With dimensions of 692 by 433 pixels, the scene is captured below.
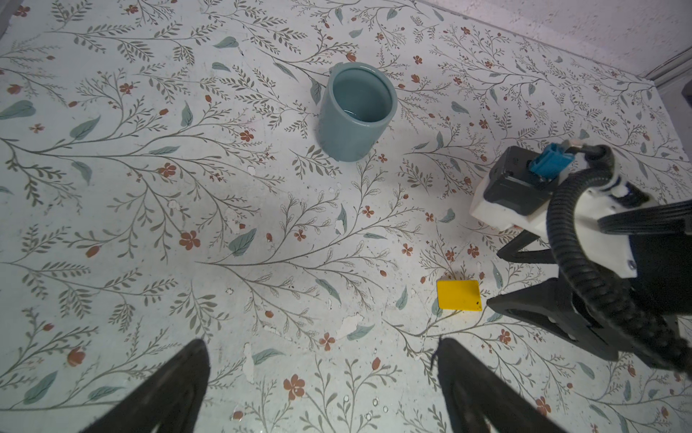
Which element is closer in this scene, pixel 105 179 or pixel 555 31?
pixel 105 179

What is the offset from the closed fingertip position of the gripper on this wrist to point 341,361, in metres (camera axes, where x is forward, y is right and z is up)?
(0.145, 0.016, -0.084)

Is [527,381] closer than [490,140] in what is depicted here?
Yes

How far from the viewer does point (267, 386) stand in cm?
22.0

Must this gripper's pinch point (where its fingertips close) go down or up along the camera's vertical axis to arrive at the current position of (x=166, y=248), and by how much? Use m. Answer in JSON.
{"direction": "up", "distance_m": 0.020}

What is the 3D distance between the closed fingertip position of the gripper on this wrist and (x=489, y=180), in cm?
15.8

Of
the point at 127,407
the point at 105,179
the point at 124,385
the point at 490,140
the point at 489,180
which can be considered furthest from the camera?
the point at 490,140

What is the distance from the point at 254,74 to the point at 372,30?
0.21 metres

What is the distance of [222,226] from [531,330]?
37.8 centimetres

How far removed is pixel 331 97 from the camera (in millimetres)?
240

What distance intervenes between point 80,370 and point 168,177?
16.9cm

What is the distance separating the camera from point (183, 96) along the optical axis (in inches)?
11.30

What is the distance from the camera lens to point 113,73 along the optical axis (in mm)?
276

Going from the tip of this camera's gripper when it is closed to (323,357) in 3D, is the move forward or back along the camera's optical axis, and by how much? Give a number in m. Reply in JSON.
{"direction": "forward", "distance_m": 0.143}

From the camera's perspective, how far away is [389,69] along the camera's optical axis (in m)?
0.38

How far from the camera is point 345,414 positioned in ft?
0.74

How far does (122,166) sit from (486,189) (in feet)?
1.08

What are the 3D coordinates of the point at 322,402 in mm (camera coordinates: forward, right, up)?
(225, -3, -163)

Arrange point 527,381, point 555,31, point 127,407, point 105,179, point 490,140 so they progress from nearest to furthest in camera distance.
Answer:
1. point 127,407
2. point 105,179
3. point 527,381
4. point 490,140
5. point 555,31

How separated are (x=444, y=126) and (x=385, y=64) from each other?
128 mm

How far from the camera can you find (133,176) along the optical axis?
24.9cm

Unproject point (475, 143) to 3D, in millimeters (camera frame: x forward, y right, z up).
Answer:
(370, 229, 100)

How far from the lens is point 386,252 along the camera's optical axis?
0.933ft

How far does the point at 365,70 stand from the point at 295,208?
0.526 feet

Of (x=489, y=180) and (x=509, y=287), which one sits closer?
(x=489, y=180)

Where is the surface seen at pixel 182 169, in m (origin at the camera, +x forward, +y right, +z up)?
(0.261, -0.153, 0.045)

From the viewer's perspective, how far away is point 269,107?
0.31 metres
